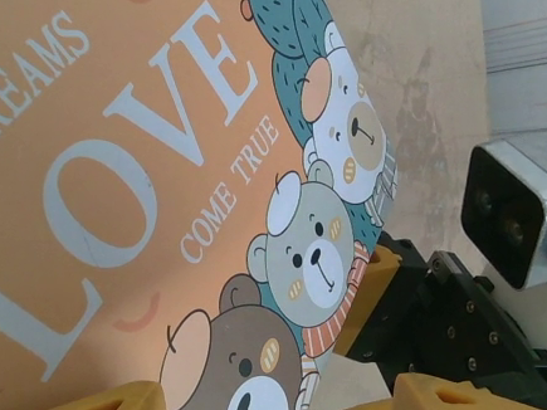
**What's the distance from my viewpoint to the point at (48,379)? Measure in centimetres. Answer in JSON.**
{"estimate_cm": 8.5}

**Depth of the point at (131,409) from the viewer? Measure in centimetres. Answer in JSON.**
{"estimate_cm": 7.7}

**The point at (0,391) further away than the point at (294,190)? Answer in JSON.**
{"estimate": false}

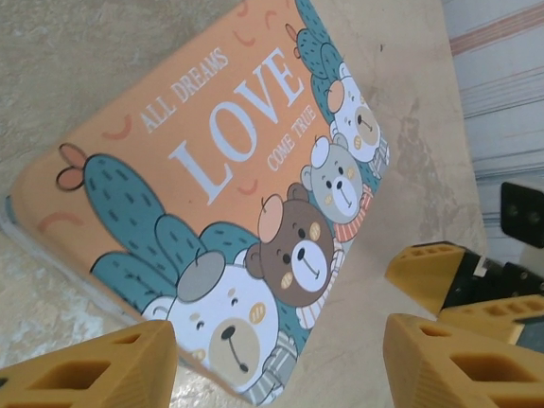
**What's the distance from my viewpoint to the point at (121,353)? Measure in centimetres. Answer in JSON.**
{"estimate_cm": 7.3}

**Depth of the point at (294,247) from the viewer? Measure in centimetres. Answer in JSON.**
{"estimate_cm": 17.1}

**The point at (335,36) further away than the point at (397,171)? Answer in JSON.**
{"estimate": false}

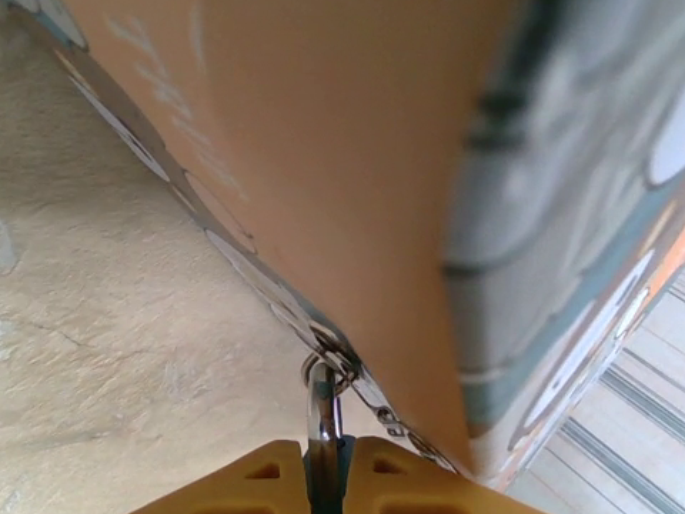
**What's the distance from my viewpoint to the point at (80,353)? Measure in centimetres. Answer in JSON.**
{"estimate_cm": 12.1}

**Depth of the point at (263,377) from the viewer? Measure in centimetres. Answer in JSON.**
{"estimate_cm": 18.7}

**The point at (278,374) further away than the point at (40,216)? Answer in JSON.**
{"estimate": true}

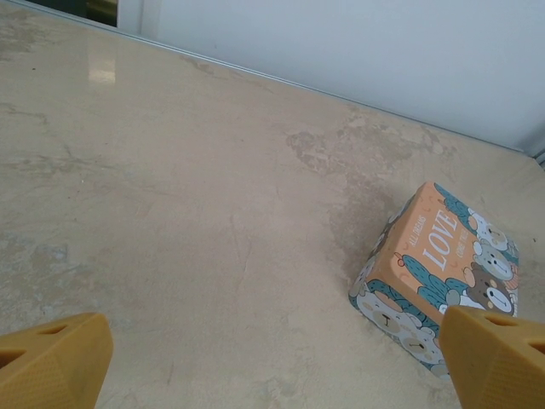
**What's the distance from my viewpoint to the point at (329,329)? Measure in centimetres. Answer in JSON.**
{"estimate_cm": 31.2}

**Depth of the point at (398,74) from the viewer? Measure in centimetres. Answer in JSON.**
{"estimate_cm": 67.0}

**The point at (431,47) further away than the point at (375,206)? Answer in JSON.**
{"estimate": true}

